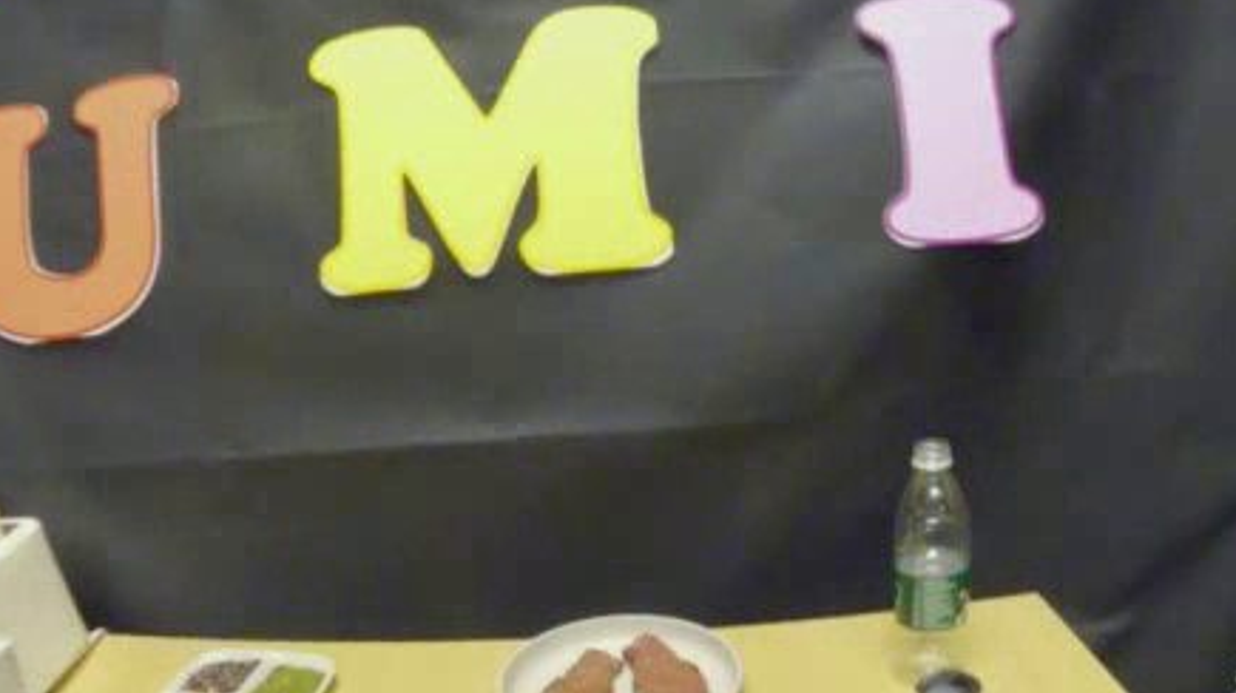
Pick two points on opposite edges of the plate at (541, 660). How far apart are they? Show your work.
True size ≈ 20.5 cm
Edge pixels: (498, 687), (743, 687)
Size in pixels = 743 − 498 = 245 px
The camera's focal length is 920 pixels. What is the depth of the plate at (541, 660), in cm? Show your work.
Depth = focal length × true size / size in pixels = 920 × 20.5 / 245 = 77.0 cm
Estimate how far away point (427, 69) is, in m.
0.831
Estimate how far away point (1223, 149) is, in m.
0.886
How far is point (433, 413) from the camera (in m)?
0.892
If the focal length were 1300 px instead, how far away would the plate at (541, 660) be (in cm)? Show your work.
Depth = focal length × true size / size in pixels = 1300 × 20.5 / 245 = 108.8 cm
